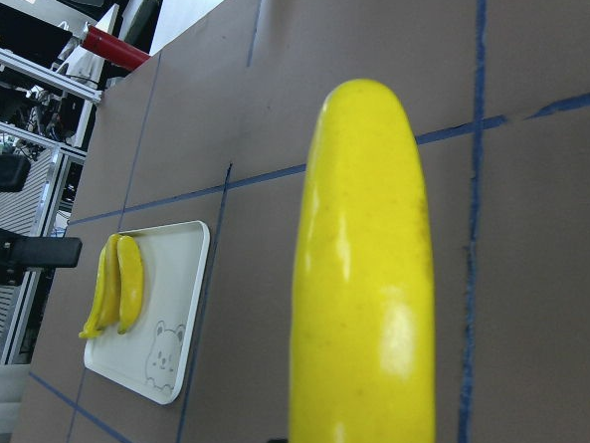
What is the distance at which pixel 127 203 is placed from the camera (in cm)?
98.7

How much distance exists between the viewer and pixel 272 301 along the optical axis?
1.794 ft

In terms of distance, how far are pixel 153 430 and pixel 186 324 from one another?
0.520 feet

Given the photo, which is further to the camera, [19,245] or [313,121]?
[313,121]

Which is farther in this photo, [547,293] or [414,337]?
[547,293]

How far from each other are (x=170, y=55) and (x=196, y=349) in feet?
2.29

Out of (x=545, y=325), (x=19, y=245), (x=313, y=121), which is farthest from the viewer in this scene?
(x=313, y=121)

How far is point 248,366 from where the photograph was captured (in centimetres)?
54.8

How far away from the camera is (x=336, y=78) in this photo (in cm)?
56.6

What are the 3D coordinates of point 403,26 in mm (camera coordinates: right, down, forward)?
(119, -214, 501)

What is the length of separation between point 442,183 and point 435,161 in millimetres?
24

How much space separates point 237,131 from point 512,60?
0.43 metres

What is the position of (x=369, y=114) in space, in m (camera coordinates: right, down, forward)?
(0.024, -0.034, 0.145)

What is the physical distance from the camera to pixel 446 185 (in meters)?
0.41

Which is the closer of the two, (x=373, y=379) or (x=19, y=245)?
(x=373, y=379)

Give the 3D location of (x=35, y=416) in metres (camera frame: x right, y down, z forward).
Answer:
(-0.595, 0.447, 1.063)

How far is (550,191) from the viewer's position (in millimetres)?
340

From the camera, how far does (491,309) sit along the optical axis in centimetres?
35.0

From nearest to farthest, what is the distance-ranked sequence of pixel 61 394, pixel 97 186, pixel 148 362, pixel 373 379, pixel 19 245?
1. pixel 373 379
2. pixel 19 245
3. pixel 148 362
4. pixel 61 394
5. pixel 97 186

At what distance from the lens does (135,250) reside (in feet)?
2.80

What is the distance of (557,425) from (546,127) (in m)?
0.21

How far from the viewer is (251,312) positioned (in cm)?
57.2

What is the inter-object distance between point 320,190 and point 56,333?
116.6 cm
